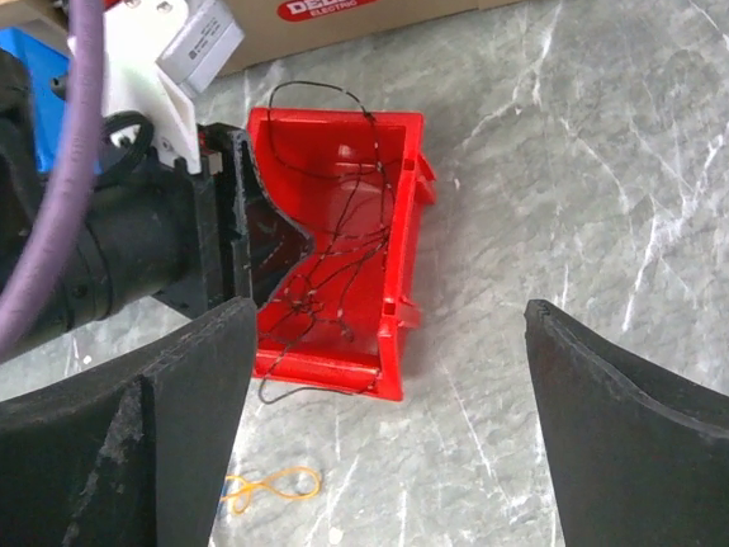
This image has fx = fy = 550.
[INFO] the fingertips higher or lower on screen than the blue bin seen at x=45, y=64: lower
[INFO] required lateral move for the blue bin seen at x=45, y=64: left
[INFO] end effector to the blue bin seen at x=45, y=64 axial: 28 centimeters
